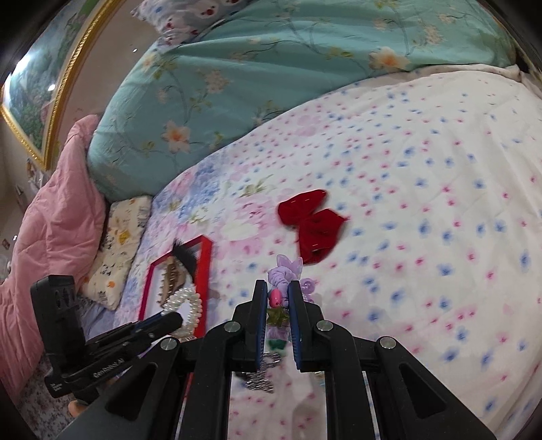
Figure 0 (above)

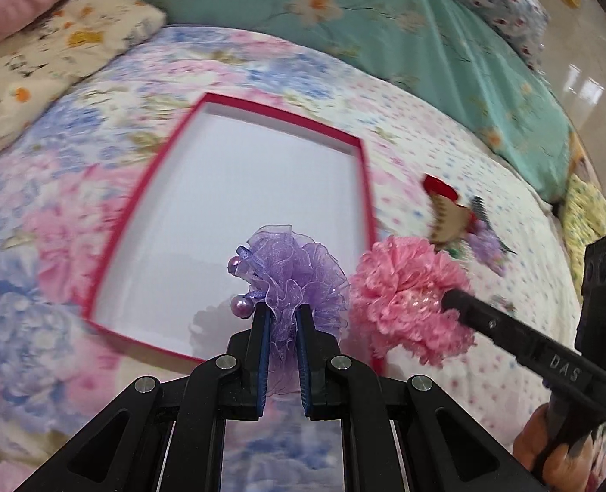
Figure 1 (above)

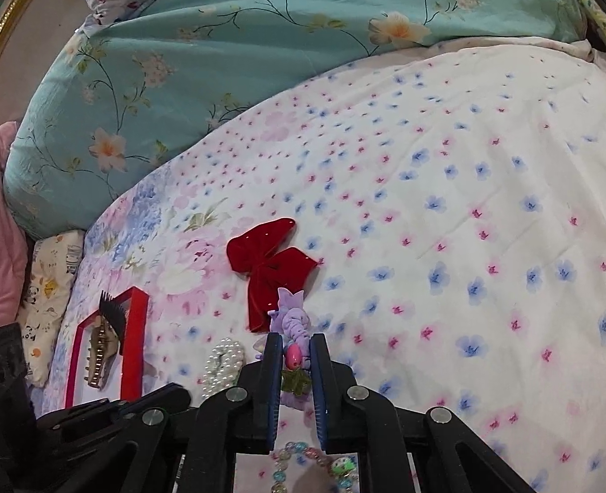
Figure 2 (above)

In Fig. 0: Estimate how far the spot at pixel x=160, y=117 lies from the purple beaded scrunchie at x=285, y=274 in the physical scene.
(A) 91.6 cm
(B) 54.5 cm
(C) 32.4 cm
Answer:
(B) 54.5 cm
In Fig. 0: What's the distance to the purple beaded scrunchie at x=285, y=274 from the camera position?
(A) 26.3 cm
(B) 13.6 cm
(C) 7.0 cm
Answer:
(B) 13.6 cm
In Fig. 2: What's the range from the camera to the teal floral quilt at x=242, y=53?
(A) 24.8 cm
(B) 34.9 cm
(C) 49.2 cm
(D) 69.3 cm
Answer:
(B) 34.9 cm
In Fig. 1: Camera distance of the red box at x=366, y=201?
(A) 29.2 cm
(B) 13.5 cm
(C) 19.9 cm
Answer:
(A) 29.2 cm
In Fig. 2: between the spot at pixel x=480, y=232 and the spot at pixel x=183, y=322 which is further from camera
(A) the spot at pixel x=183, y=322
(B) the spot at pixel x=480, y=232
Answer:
(A) the spot at pixel x=183, y=322
